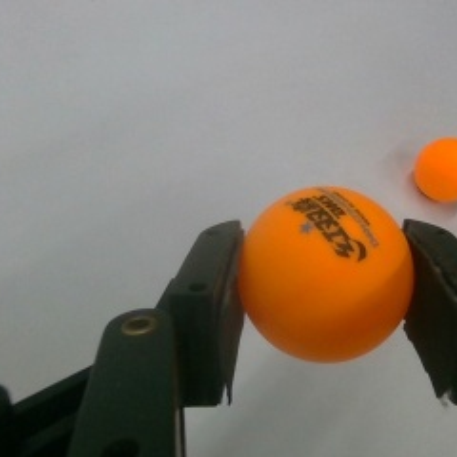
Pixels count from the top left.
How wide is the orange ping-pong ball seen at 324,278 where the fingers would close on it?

approximately 1.3 inches

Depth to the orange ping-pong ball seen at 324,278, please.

approximately 2.7 inches

